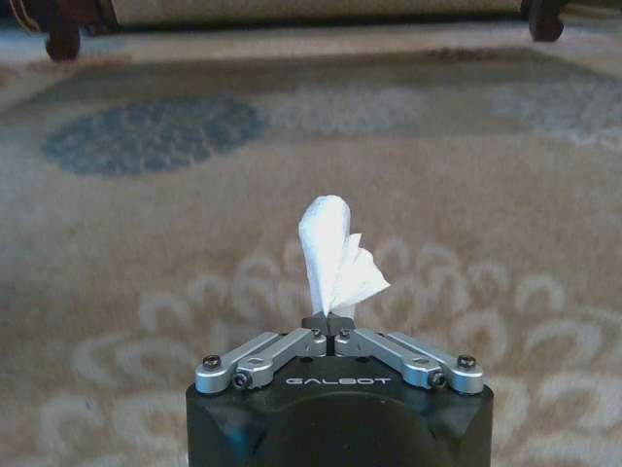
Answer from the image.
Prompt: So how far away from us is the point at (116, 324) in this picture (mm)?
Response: About 300 millimetres.

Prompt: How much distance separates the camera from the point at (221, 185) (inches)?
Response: About 19.0 inches.

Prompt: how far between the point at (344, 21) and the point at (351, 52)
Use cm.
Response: About 56.0 centimetres.

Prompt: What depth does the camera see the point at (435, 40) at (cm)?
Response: About 127.3 centimetres.

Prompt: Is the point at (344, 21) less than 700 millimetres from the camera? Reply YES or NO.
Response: NO.

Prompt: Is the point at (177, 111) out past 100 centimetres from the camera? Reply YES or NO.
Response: NO.

